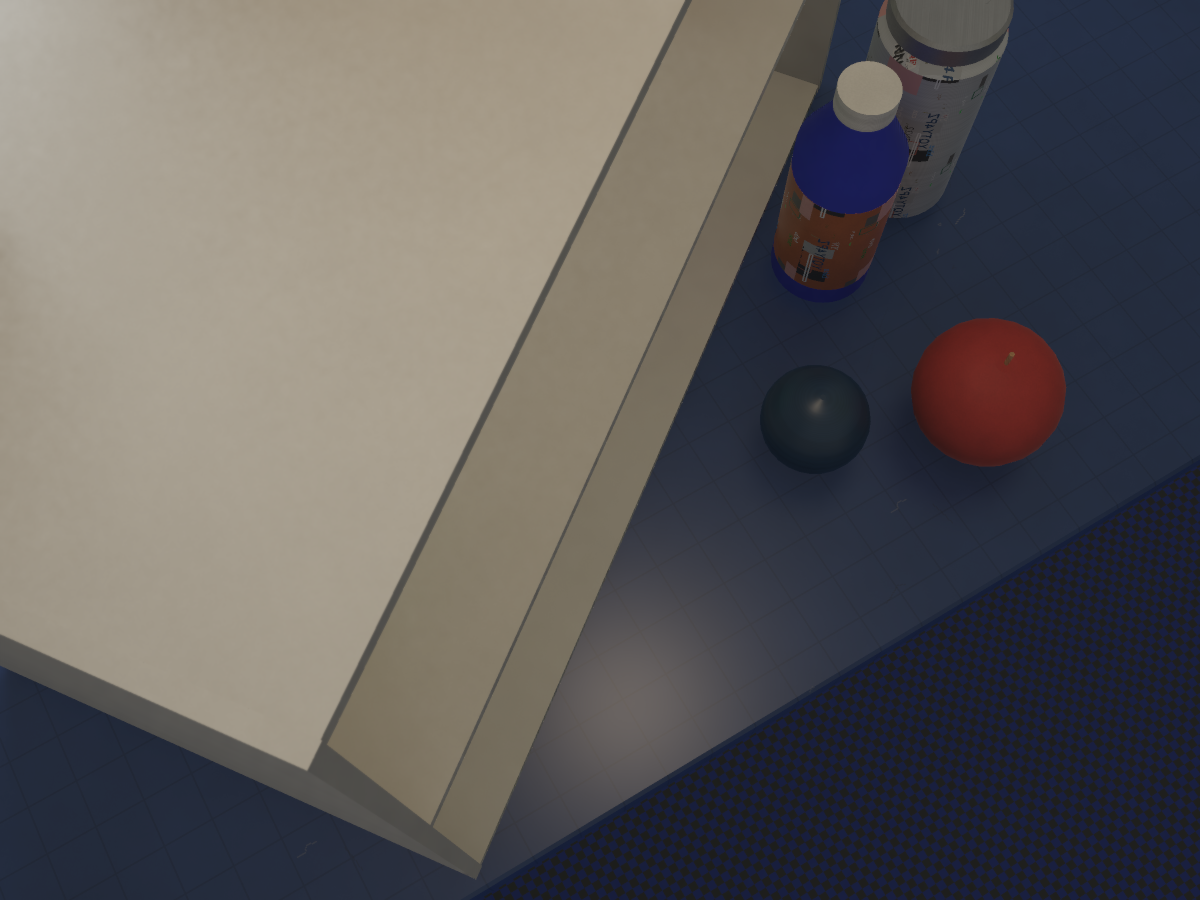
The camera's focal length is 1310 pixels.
Would you say the spot at pixel <609, 488> sits under 40 inches away from the camera? Answer yes or no.
Answer:
Yes
Guess how far the bottle at <841, 186> is from the lens. (Unit: inches) No need to be exact.
Answer:
25 inches
Estimate the real-world distance between the ball at <815, 419> and the spot at pixel <907, 69>. (Unit: inches) No need to be exact.
Answer:
7 inches
